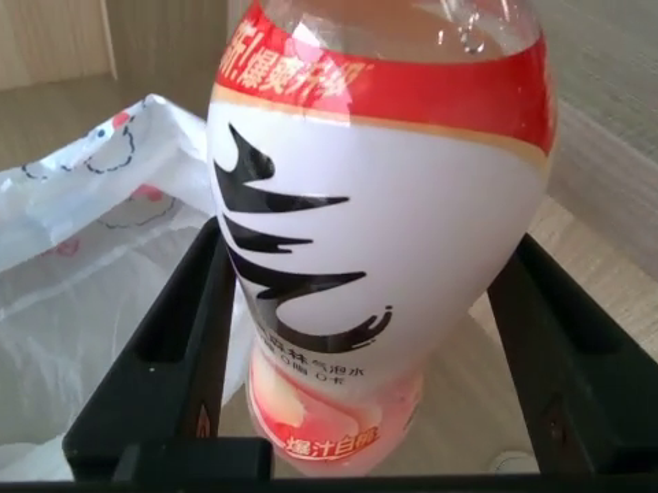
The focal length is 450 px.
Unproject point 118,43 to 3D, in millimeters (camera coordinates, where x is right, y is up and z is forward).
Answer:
(-255, 247, 538)

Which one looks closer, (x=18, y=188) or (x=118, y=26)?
(x=18, y=188)

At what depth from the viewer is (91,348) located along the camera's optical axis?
1.081 ft

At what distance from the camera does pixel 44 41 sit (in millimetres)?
496

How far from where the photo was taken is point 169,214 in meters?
0.430

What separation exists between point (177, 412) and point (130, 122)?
32.6cm

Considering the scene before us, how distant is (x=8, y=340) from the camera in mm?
320

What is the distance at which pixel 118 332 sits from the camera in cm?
34.3

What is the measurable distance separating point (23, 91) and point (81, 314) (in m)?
0.318

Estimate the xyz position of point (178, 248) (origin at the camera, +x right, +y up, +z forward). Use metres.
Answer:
(-0.139, -0.002, 0.415)

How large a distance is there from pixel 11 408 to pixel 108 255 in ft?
0.465

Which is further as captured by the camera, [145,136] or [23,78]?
[23,78]

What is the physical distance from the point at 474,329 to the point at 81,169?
385mm

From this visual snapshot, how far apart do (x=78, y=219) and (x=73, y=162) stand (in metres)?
0.047

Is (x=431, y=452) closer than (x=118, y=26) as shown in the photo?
Yes

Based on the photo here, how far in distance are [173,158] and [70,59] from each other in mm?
274

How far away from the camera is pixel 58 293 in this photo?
1.161ft

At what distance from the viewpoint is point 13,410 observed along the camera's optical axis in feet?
0.946

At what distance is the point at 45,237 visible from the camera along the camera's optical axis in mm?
341

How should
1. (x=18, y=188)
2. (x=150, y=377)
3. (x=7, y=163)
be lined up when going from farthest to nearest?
(x=7, y=163) → (x=18, y=188) → (x=150, y=377)

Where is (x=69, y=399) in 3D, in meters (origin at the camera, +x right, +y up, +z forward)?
(-0.175, -0.103, 0.300)

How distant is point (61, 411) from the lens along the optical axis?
0.293 meters

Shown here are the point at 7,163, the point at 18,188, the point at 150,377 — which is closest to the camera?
the point at 150,377
